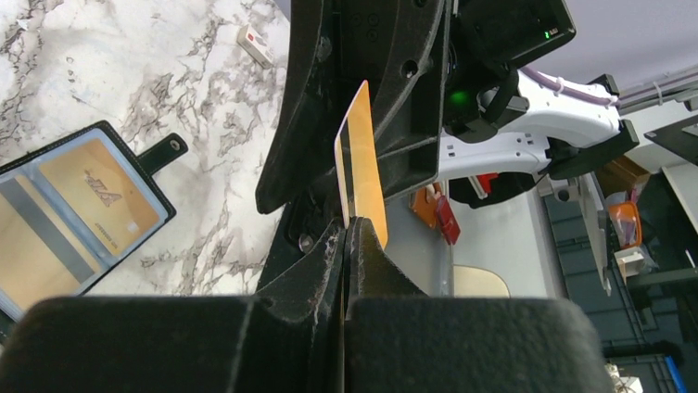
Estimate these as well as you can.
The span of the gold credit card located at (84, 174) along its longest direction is 0.085 meters.
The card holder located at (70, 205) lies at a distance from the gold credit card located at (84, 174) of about 0.027 meters.
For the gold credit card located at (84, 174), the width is 0.050 meters.
